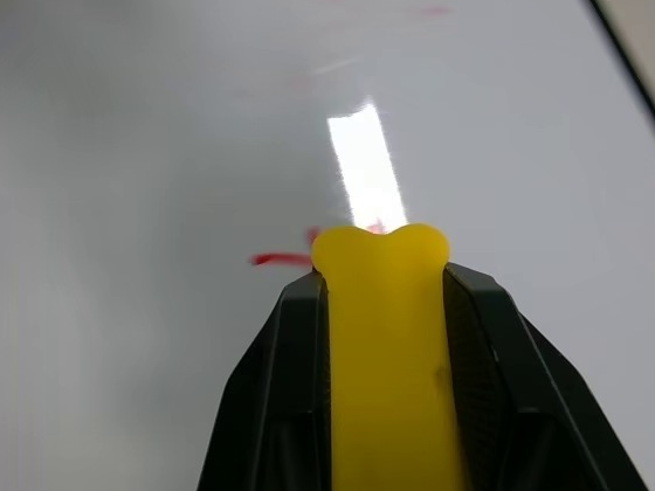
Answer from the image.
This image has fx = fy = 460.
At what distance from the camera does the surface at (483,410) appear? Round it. 0.07 metres
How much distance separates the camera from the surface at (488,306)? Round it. 0.08 metres
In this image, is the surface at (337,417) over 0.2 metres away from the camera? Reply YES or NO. NO
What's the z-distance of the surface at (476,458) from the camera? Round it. 0.07 metres
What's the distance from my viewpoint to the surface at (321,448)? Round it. 0.06 metres
